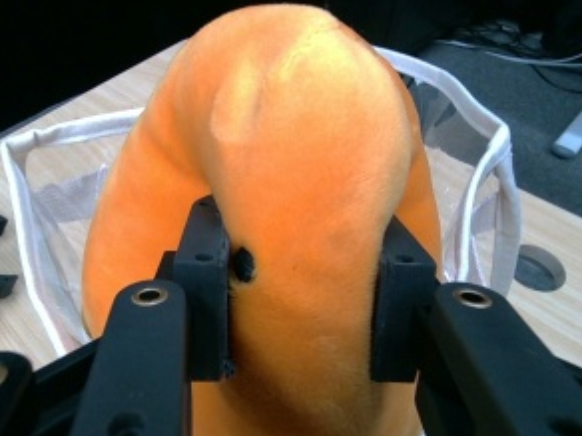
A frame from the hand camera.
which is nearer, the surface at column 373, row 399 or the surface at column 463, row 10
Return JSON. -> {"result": "surface at column 373, row 399"}
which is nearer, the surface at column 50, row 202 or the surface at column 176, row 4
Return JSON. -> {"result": "surface at column 50, row 202"}
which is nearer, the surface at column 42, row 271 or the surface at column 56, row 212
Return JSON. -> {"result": "surface at column 42, row 271"}
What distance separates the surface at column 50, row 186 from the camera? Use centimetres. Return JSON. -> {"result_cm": 21.7}
